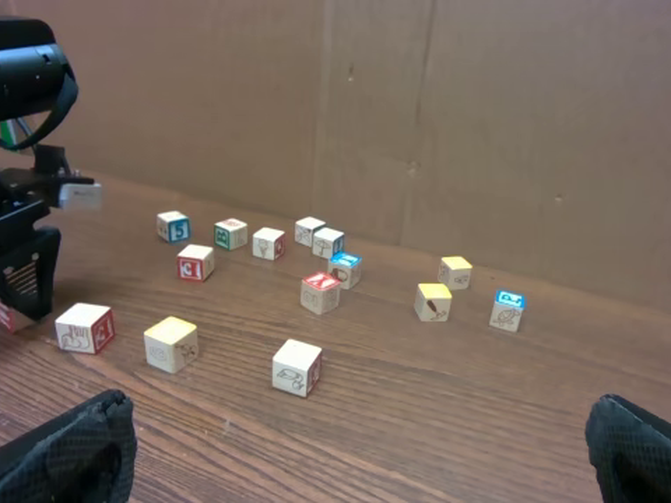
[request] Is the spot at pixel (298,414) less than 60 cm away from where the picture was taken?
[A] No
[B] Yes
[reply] [B]
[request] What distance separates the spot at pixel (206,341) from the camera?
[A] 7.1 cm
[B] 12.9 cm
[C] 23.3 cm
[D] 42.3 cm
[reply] [D]
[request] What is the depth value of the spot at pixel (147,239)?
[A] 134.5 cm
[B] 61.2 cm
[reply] [B]
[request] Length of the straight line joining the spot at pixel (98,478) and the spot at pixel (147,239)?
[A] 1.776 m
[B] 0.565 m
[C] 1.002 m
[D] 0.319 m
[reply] [B]
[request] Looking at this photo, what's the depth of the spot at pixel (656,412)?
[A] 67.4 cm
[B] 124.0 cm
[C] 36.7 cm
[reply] [C]
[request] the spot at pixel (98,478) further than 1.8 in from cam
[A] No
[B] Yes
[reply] [B]
